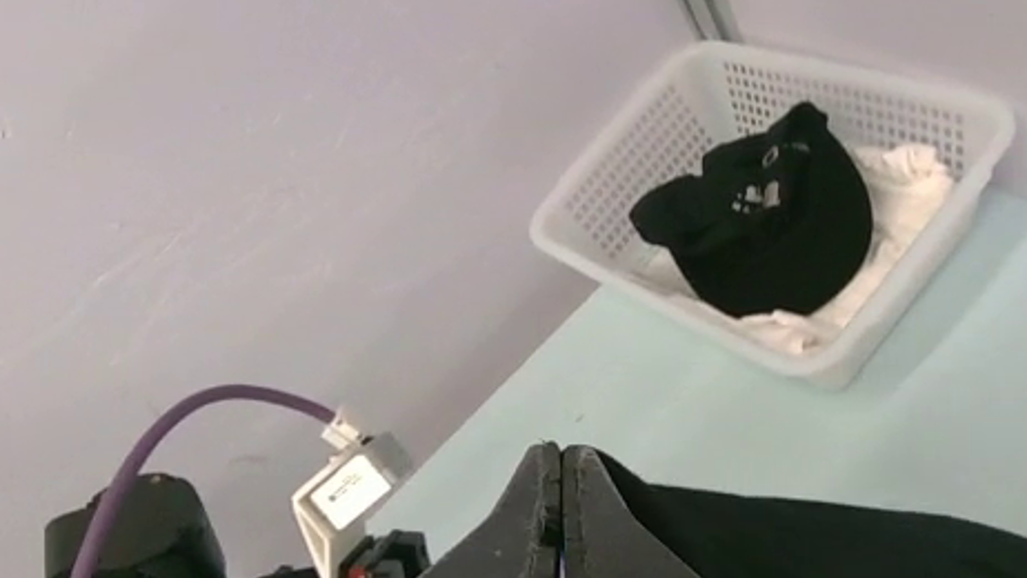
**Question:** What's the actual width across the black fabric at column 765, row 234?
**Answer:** 15.9 cm.

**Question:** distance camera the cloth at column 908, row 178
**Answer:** 68.6 cm.

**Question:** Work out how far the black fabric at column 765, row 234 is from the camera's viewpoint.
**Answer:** 69.8 cm.

